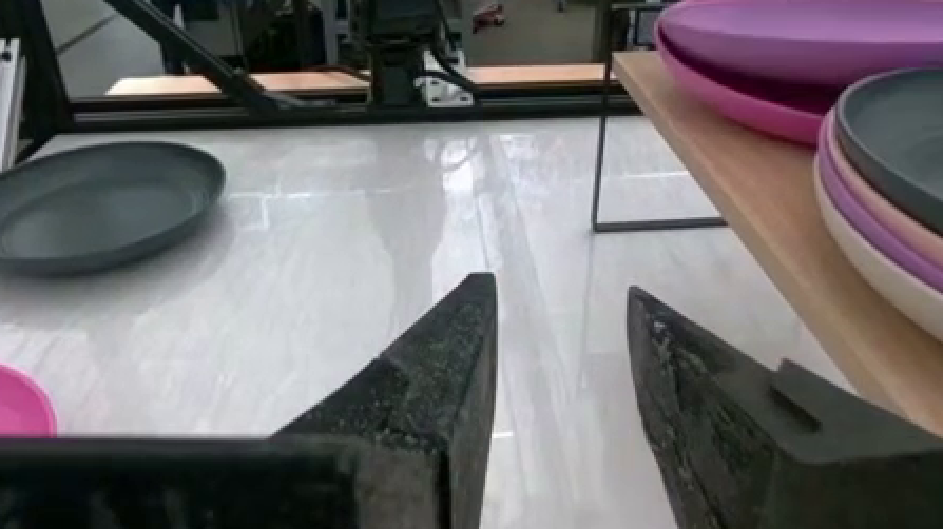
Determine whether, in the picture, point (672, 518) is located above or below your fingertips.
In the picture, point (672, 518) is below the fingertips.
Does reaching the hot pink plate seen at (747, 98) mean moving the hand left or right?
The hot pink plate seen at (747, 98)? right.
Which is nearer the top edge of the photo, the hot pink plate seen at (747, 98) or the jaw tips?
The hot pink plate seen at (747, 98) is closer to the top edge than the jaw tips.
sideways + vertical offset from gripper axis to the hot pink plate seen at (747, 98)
Go 116 millimeters right and 22 millimeters down.
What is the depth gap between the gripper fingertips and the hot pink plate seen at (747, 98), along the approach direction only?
That'd be 229 millimeters.
